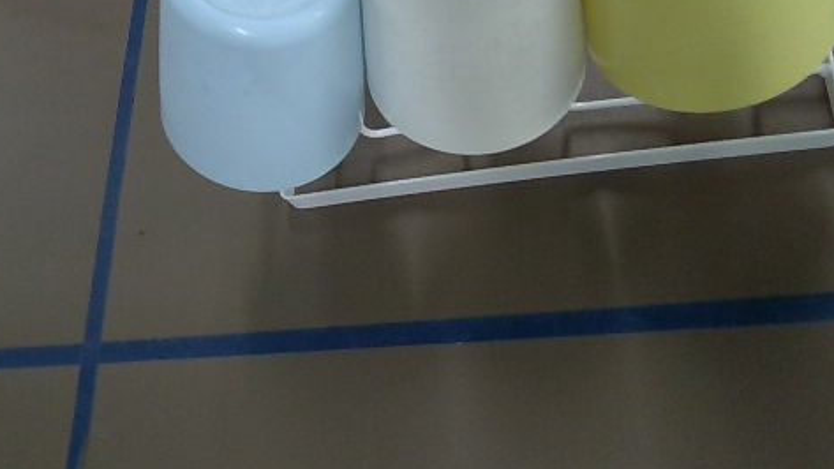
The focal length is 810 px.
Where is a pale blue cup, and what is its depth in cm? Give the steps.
Pixel: (261, 76)
Opposite edges: (161, 42), (360, 42)
Apparent size = 360 − 161 = 199 px
Physical size ≈ 6.0 cm
Depth = focal length × physical size / apparent size = 810 × 6.0 / 199 = 24.4 cm
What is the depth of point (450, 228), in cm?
34.8
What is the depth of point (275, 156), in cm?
26.7
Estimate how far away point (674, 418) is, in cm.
28.9
